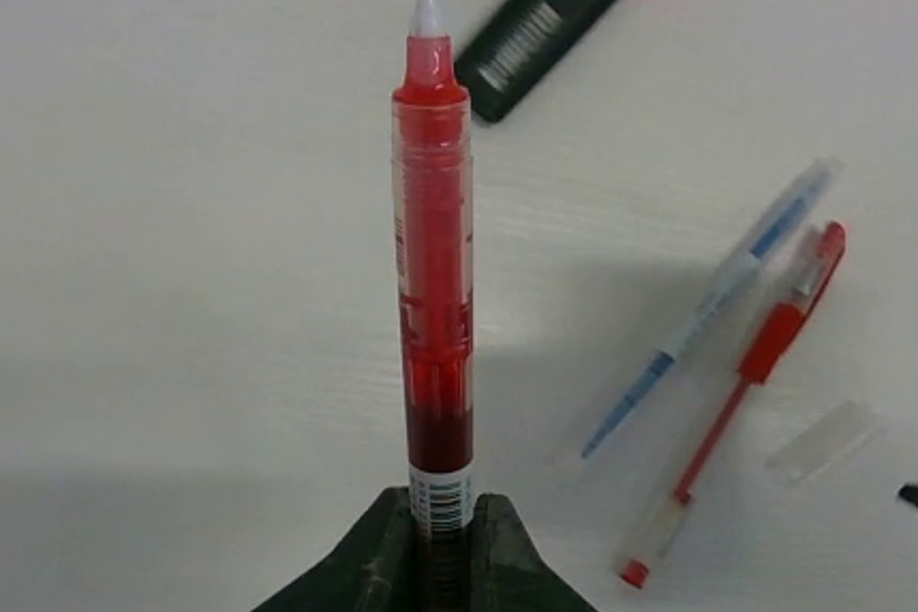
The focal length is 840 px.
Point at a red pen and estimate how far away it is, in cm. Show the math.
Location: (820, 253)
Edges: (632, 582), (839, 222)
Size in the image = √((839 - 632)² + (582 - 222)²) = 415 px
True size ≈ 14.9 cm
Depth = focal length × true size / size in the image = 840 × 14.9 / 415 = 30.2 cm
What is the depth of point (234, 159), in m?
0.255
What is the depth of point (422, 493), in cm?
12.4
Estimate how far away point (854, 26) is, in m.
0.310
